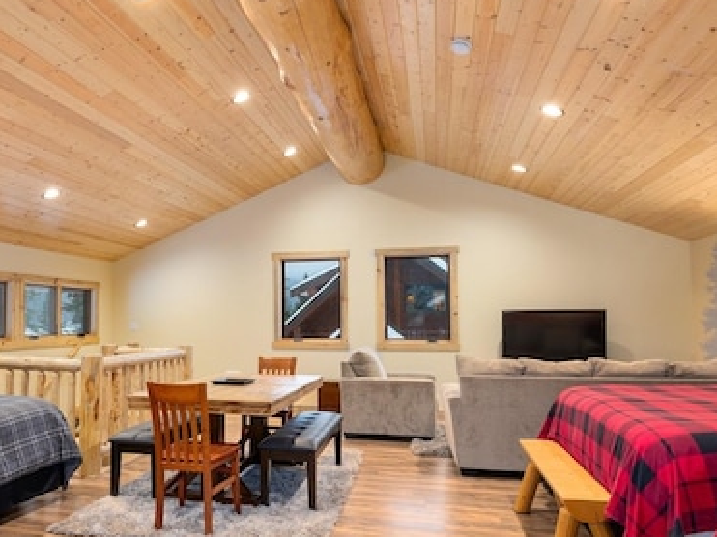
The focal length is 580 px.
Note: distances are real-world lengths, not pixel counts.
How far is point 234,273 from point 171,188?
1.94 metres

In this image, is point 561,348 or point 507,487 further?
point 561,348

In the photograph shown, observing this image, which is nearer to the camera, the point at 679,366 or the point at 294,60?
the point at 294,60

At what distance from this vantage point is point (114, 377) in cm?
481

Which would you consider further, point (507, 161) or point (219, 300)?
point (219, 300)

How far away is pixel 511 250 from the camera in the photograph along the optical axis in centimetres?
768

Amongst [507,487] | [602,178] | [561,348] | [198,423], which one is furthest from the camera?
[561,348]

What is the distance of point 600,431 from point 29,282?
6.11 metres

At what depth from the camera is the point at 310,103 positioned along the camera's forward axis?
177 inches

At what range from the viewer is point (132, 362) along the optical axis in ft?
16.5

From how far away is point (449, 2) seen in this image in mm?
3371

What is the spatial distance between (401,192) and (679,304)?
140 inches

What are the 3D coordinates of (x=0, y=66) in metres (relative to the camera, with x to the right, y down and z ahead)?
(-2.18, -1.23, 3.37)

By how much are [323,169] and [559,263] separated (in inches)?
128

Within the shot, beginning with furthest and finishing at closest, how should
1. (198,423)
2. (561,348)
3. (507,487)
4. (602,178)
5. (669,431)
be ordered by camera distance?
(561,348)
(602,178)
(507,487)
(198,423)
(669,431)

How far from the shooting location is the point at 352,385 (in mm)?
5910

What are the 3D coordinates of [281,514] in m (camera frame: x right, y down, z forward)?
(-0.49, 1.54, 3.56)

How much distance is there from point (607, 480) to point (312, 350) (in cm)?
535

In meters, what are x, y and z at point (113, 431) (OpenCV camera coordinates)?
(-2.15, 1.43, 4.82)

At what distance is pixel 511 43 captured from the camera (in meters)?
3.68

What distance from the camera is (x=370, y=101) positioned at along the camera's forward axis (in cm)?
588

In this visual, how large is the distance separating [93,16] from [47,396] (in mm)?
2909

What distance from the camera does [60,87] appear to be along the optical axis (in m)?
3.81
